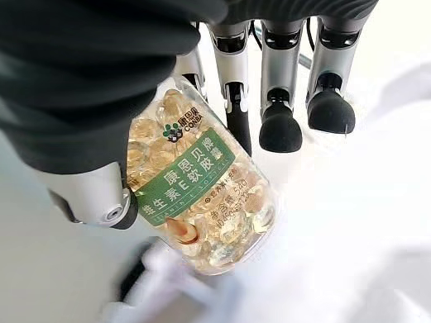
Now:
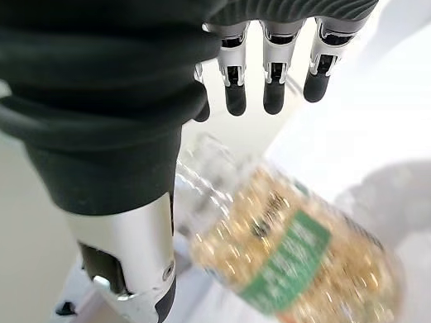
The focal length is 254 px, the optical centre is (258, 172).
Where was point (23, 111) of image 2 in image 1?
on the gripper
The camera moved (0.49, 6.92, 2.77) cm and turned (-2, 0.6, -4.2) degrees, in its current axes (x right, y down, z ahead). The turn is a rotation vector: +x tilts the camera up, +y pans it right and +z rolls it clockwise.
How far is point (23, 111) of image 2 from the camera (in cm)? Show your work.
Same point in image 1: it moves with the camera, so can't triangulate
Depth by eye ≈ 4.2 cm
